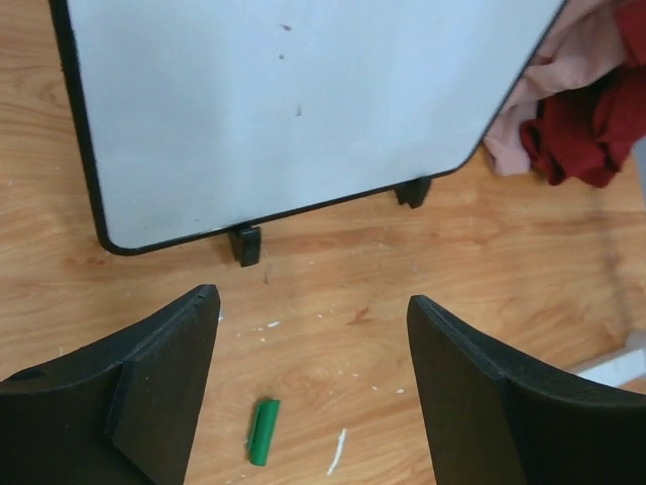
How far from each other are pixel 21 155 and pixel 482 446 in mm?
273

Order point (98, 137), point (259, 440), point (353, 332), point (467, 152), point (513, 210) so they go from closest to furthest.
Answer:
1. point (98, 137)
2. point (259, 440)
3. point (353, 332)
4. point (467, 152)
5. point (513, 210)

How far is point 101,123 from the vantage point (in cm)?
17.8

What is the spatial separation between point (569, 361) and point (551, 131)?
248 mm

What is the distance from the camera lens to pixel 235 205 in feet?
0.852

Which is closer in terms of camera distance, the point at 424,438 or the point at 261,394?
the point at 261,394

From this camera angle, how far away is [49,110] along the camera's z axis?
25.3 cm

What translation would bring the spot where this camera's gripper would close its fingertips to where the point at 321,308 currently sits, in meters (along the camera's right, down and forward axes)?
(0.003, 0.030, 0.178)

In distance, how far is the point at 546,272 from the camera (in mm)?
474

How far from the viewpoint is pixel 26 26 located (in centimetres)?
25.4

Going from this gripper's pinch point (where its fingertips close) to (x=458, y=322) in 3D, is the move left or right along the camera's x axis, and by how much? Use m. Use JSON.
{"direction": "right", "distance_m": 0.039}

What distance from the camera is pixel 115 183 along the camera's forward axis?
0.204 m

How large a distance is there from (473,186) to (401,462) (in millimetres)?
262

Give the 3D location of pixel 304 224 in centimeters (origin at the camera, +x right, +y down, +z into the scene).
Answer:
(-1.4, -1.3, 33.0)

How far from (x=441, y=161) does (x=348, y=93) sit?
142 millimetres

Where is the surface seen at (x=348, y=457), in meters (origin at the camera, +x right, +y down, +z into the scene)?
(0.019, 0.159, 0.320)

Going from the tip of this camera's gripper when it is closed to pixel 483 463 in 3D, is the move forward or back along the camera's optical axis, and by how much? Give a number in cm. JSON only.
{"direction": "back", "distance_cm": 6.7}

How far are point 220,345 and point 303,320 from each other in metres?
0.063

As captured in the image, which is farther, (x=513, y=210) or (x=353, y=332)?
(x=513, y=210)

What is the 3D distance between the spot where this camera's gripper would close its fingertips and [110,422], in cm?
8.4

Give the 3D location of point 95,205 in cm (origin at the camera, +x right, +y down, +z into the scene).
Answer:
(-11.0, -1.8, 20.8)

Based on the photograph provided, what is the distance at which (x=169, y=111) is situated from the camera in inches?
7.47

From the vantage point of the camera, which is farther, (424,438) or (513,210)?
(513,210)

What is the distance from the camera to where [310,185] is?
283 mm

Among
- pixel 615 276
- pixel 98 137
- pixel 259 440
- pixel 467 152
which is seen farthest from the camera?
pixel 615 276

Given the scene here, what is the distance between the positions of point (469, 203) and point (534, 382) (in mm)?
373

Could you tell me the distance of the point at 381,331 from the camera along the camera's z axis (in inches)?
13.82
